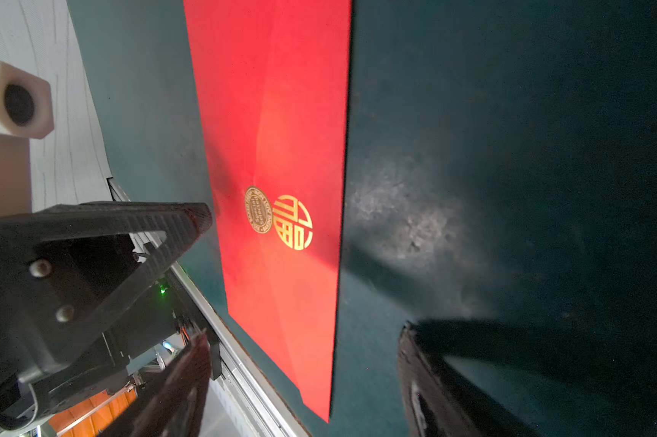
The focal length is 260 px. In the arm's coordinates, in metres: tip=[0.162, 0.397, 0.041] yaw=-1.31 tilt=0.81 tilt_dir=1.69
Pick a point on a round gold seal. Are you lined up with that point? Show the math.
Round gold seal: at (255, 198)
Going straight down, the gripper lands at: (345, 311)
Gap right in the image ≈ -0.059 m
Gap up in the image ≈ 0.035 m
Image right, in the arm's axes = (cos(yaw), sin(yaw)) = (cos(-1.31), sin(-1.31)) = (0.258, -0.966)
Image up, in the arm's axes = (-sin(yaw), cos(yaw)) = (0.966, 0.258)
Move = gap right × image right + gap up × image up = -0.059 × (0.258, -0.966) + 0.035 × (0.966, 0.258) = (0.019, 0.066) m
Goal = tip + move = (0.162, 0.397) + (0.019, 0.066) = (0.181, 0.463) m
Distance to move = √(0.019² + 0.066²) = 0.069 m
Lined up (within 0.02 m)? 0.069 ≥ 0.02, so no
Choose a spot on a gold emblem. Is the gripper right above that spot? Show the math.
Gold emblem: at (293, 227)
Going straight down, the gripper lands at: (345, 311)
Gap right in the image ≈ -0.031 m
Gap up in the image ≈ 0.029 m
Image right, in the arm's axes = (cos(yaw), sin(yaw)) = (cos(-1.31), sin(-1.31)) = (0.258, -0.966)
Image up, in the arm's axes = (-sin(yaw), cos(yaw)) = (0.966, 0.258)
Move = gap right × image right + gap up × image up = -0.031 × (0.258, -0.966) + 0.029 × (0.966, 0.258) = (0.020, 0.037) m
Goal = tip + move = (0.162, 0.397) + (0.020, 0.037) = (0.182, 0.434) m
Distance to move = √(0.020² + 0.037²) = 0.042 m
Lined up (within 0.02 m)? 0.042 ≥ 0.02, so no
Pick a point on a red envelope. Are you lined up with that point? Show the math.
Red envelope: at (268, 31)
Going straight down, the gripper lands at: (345, 311)
Gap right in the image ≈ -0.040 m
Gap up in the image ≈ 0.105 m
Image right, in the arm's axes = (cos(yaw), sin(yaw)) = (cos(-1.31), sin(-1.31)) = (0.258, -0.966)
Image up, in the arm's axes = (-sin(yaw), cos(yaw)) = (0.966, 0.258)
Move = gap right × image right + gap up × image up = -0.040 × (0.258, -0.966) + 0.105 × (0.966, 0.258) = (0.091, 0.066) m
Goal = tip + move = (0.162, 0.397) + (0.091, 0.066) = (0.253, 0.463) m
Distance to move = √(0.091² + 0.066²) = 0.112 m
Lined up (within 0.02 m)? 0.112 ≥ 0.02, so no
